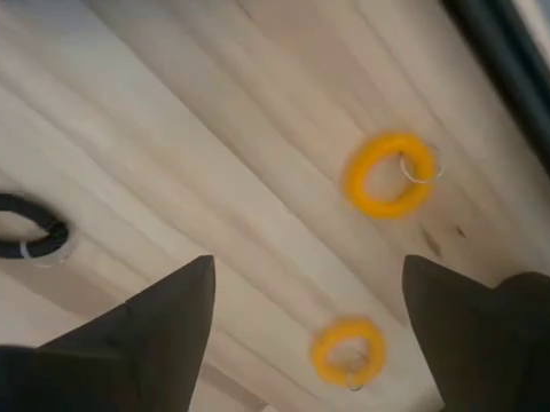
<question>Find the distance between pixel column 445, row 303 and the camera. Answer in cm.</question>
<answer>8.3 cm</answer>
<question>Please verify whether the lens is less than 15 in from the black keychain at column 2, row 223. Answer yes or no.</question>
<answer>yes</answer>
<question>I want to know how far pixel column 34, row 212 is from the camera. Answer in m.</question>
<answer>0.196 m</answer>
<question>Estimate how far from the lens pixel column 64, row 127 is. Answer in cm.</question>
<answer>18.7 cm</answer>
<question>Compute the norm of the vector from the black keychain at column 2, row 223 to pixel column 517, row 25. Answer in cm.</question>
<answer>28.9 cm</answer>
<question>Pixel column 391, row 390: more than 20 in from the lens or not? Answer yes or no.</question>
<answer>no</answer>
